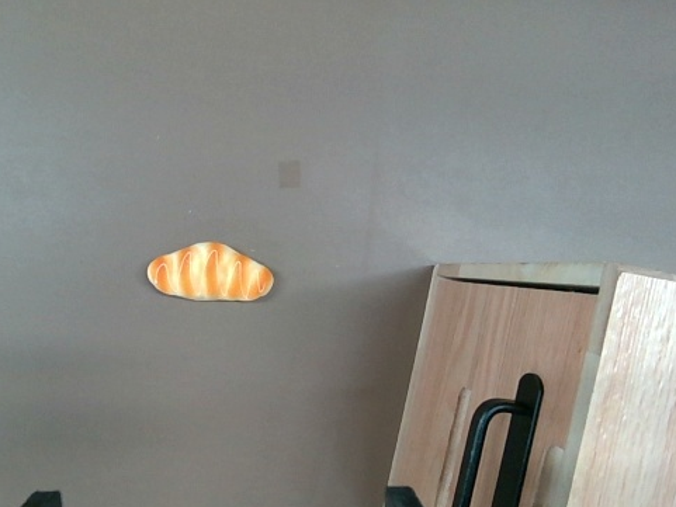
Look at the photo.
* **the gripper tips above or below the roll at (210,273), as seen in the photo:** below
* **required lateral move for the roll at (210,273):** left
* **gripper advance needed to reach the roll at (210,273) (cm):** 42
